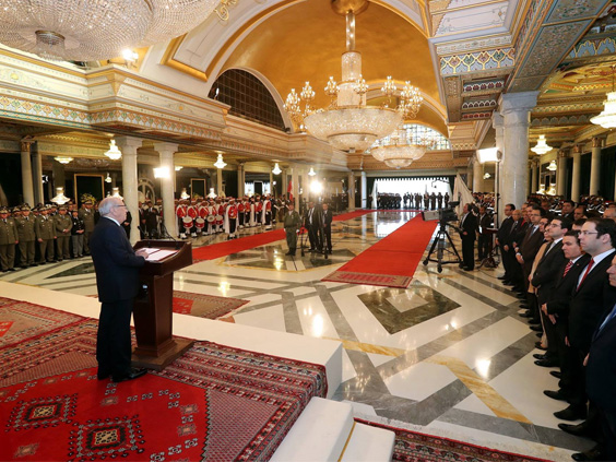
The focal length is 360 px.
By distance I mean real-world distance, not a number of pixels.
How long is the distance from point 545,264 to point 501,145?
4.72 meters

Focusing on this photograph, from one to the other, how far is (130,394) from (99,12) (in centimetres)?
276

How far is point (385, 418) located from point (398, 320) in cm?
202

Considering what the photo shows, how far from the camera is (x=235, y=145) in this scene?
1279 centimetres

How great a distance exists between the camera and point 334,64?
14.5m

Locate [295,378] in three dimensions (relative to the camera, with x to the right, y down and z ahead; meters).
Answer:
(-0.09, 1.02, 2.47)

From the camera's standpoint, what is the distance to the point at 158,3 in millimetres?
2893

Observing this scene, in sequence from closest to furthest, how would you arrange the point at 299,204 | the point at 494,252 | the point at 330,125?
the point at 330,125 < the point at 494,252 < the point at 299,204

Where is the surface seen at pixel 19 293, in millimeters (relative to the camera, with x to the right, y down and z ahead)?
(-3965, 856, 4884)

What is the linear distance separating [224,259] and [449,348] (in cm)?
606

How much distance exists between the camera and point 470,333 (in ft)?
13.2

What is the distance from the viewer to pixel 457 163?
23000 mm

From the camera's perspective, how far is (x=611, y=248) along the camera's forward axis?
2355 millimetres

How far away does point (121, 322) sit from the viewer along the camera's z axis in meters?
2.46

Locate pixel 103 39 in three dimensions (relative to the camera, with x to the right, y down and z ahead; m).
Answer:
(-1.75, -1.64, 3.05)

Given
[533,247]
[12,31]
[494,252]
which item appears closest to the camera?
[12,31]

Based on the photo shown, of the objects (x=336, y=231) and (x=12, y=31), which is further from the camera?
(x=336, y=231)

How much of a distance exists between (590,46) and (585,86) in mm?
3436

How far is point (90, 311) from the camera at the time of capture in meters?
4.05

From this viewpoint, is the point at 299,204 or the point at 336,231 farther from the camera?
the point at 299,204

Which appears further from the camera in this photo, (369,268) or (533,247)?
(369,268)

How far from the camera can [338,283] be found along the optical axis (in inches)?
248

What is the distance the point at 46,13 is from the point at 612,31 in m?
5.80
